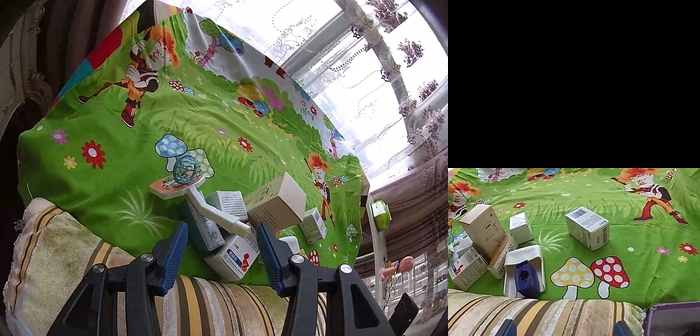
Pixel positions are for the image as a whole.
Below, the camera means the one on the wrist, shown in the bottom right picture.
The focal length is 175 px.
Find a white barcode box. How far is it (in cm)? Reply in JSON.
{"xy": [588, 231], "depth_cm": 25.3}
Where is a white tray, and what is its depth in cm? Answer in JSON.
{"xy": [524, 253], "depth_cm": 27.2}
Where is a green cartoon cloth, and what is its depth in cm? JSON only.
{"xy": [648, 247], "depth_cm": 26.0}
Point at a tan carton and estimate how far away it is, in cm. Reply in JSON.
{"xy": [483, 233], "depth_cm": 26.4}
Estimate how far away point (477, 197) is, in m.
0.519
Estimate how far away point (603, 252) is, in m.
0.273
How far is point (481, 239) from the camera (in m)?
0.265
